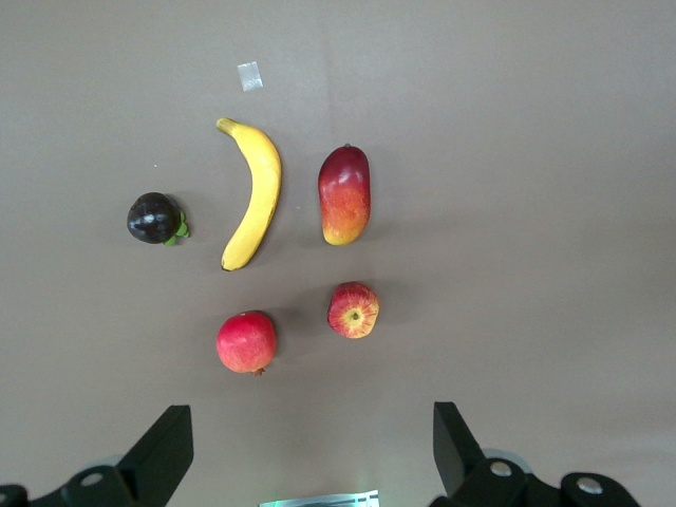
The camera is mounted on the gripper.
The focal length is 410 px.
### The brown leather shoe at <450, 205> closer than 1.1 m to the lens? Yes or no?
Can't see any brown leather shoe

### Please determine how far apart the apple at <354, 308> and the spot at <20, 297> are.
~0.458 m

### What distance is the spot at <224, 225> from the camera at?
~0.540 m

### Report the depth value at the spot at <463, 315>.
~0.589 m

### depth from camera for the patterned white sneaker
No patterned white sneaker in view

